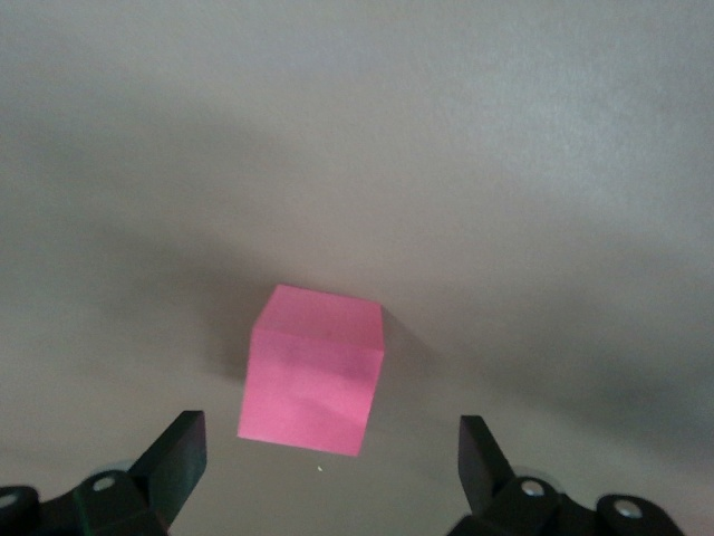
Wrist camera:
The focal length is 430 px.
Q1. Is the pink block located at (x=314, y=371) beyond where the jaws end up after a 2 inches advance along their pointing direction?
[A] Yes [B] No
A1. [B]

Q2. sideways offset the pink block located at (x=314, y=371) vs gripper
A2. 0.4 inches left

